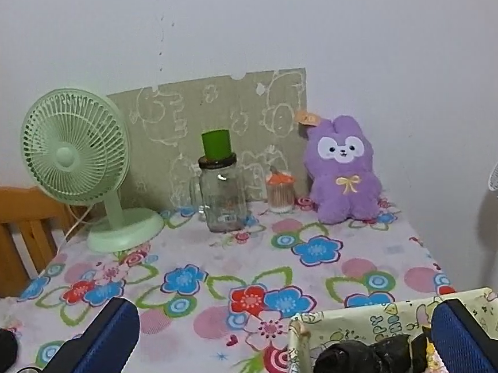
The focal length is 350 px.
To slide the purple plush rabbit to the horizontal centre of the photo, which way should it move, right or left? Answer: left
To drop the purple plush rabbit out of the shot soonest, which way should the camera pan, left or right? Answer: left
